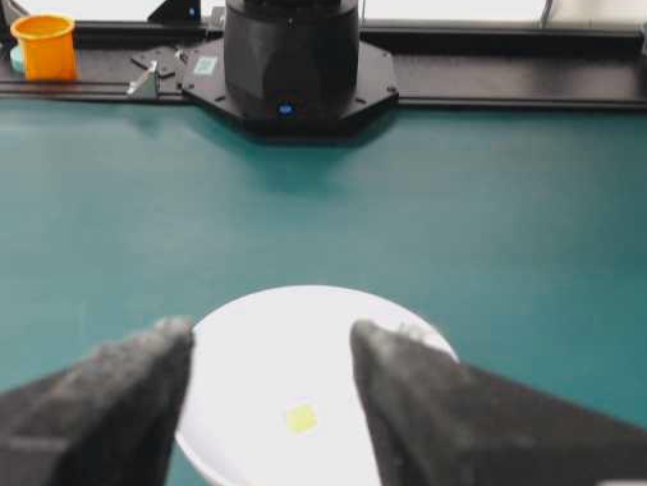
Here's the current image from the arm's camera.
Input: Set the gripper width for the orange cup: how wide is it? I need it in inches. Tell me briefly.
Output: It measures about 2.4 in.
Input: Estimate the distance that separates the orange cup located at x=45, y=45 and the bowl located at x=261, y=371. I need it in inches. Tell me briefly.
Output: 20.0 in
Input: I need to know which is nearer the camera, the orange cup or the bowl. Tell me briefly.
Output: The bowl is the nearer one.
